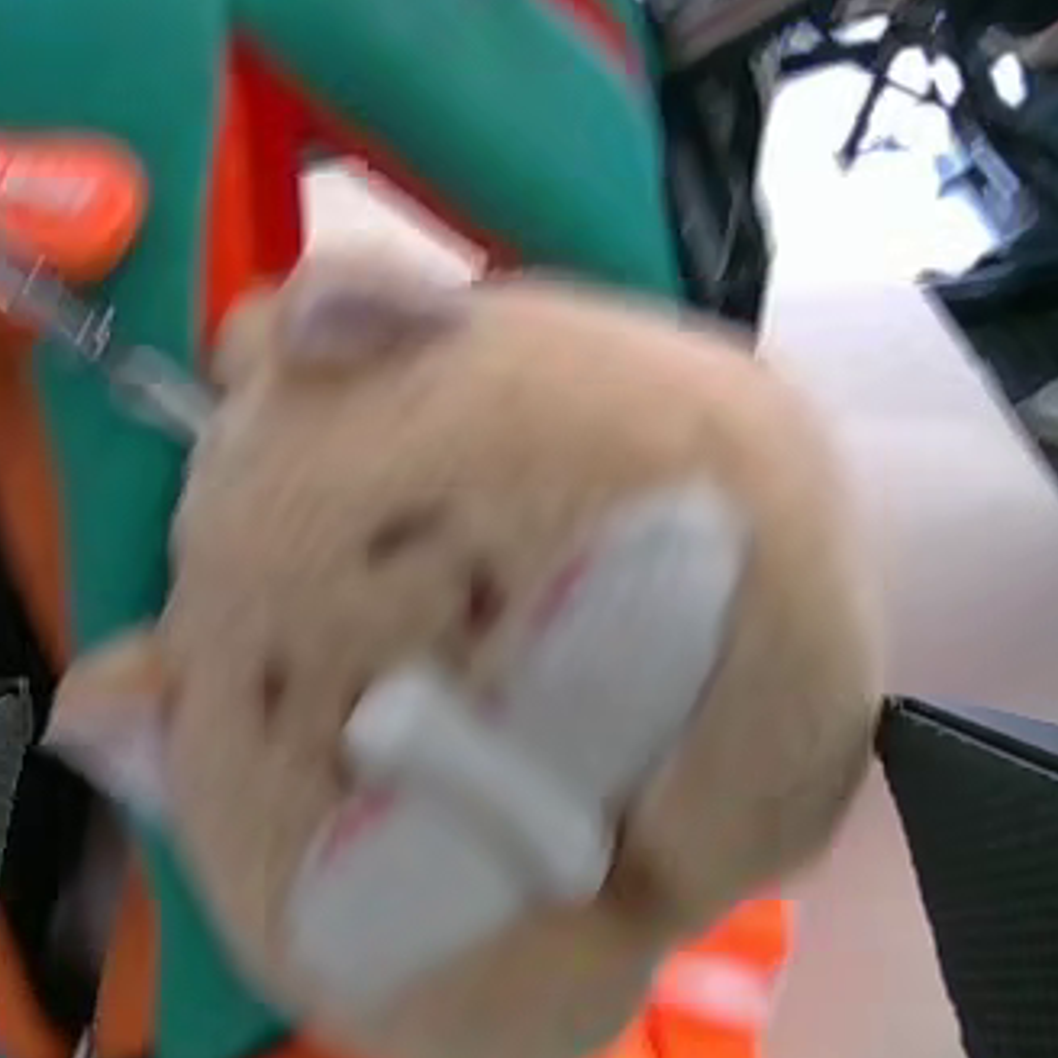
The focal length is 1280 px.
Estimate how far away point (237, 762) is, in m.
0.115
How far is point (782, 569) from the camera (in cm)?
9.9
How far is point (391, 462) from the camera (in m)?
0.106
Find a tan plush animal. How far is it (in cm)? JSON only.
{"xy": [501, 688], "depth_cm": 10.2}
